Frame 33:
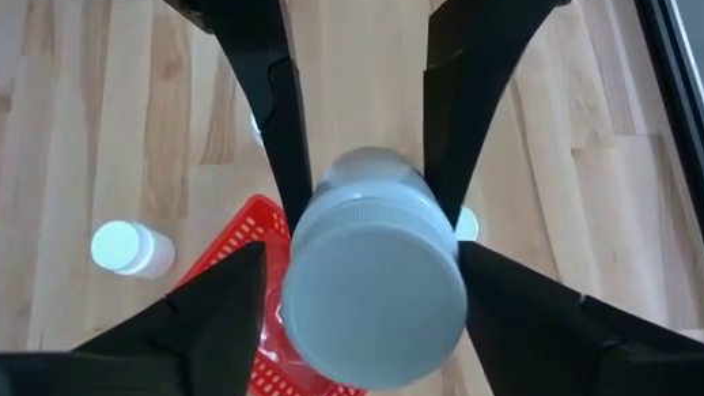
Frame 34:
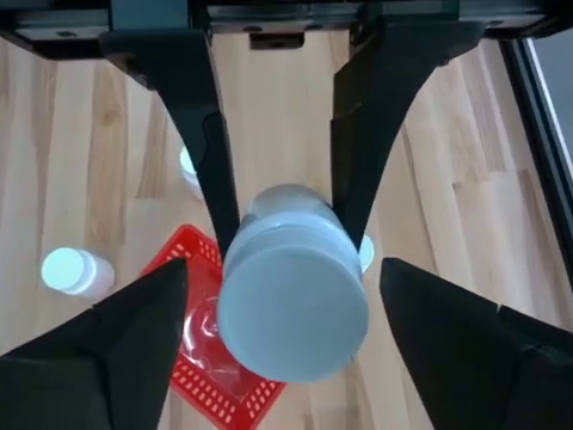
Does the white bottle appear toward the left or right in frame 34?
left
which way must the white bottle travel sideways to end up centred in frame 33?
right
